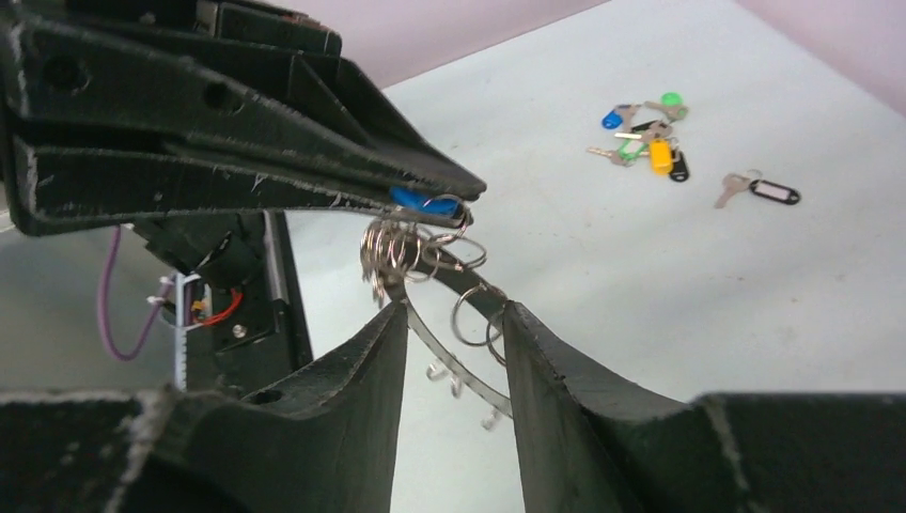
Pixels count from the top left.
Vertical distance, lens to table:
43.5 centimetres.
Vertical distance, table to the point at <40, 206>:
36.4 centimetres.
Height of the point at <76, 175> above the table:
36.6 centimetres.
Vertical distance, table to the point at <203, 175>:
35.0 centimetres.
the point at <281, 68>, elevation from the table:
34.8 centimetres.
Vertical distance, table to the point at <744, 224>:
0.0 centimetres.
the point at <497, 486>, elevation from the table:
0.0 centimetres.
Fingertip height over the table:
30.1 centimetres.
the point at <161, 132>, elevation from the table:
36.5 centimetres.
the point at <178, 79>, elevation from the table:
37.4 centimetres.
